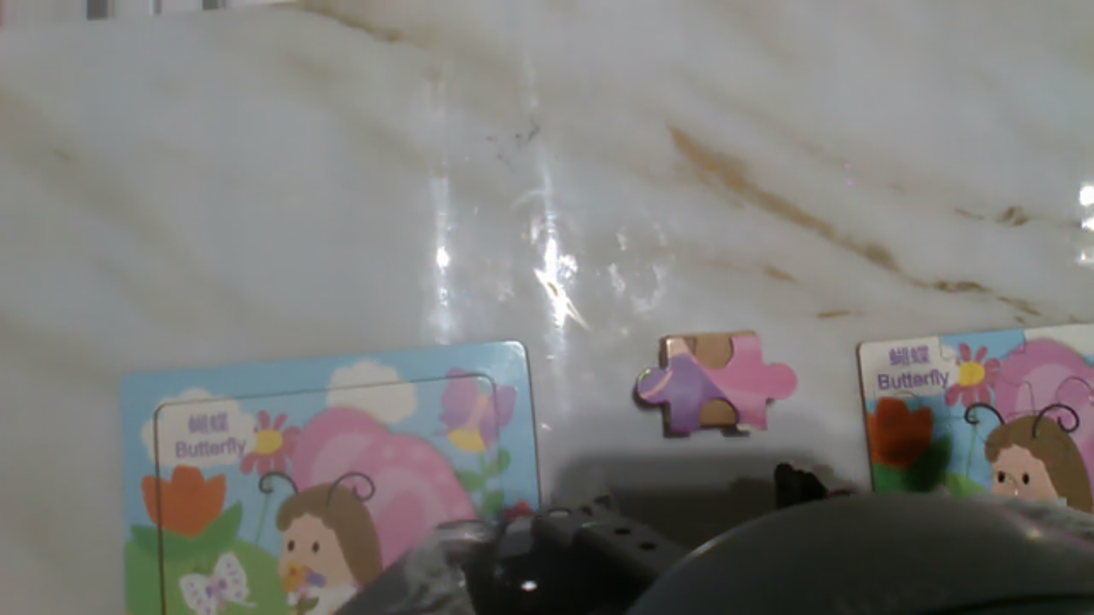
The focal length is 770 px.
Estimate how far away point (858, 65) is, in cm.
29.2
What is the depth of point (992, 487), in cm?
27.6
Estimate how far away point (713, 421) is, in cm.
25.4
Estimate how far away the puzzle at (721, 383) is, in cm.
25.2
